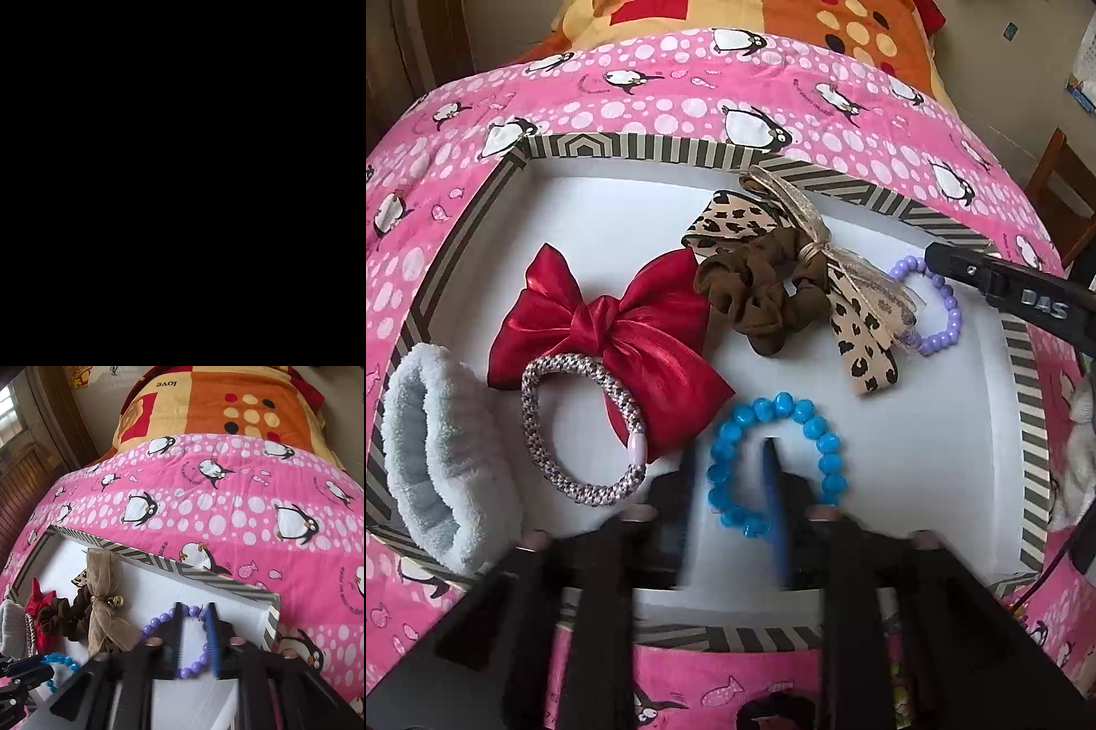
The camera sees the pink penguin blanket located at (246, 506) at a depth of 182 mm.
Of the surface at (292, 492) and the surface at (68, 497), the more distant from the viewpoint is the surface at (68, 497).
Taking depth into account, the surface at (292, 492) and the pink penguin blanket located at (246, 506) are 68 mm apart.
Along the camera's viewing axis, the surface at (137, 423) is 309 mm out.
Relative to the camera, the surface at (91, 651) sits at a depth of 106 mm.
